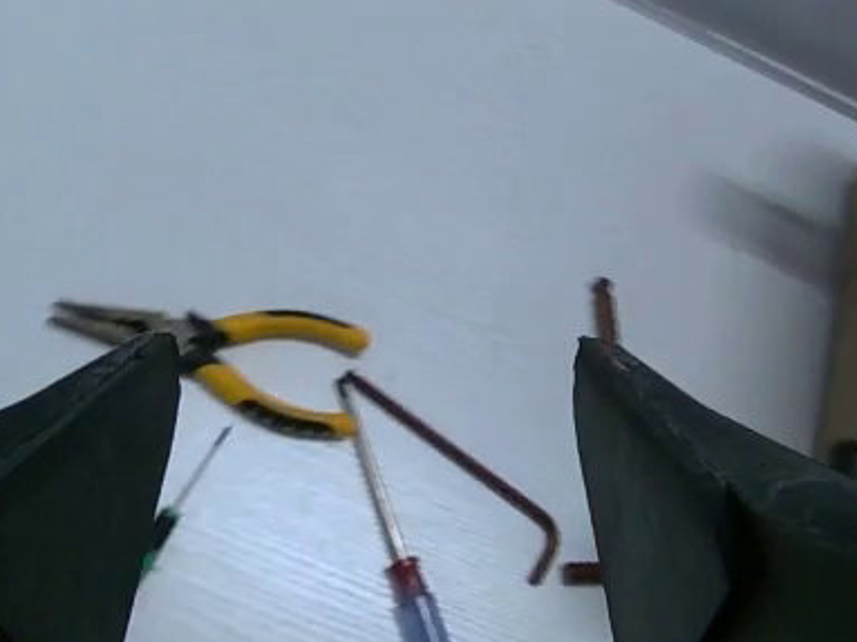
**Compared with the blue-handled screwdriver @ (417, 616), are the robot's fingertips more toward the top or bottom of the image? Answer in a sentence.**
The robot's fingertips are nearer the top of the image than the blue-handled screwdriver @ (417, 616).

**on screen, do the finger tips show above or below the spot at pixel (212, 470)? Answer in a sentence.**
The finger tips appear above the spot at pixel (212, 470) in the photo.

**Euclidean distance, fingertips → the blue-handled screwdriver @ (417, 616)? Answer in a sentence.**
The Euclidean distance from the gripper fingertips to the blue-handled screwdriver @ (417, 616) is 12.3 inches.

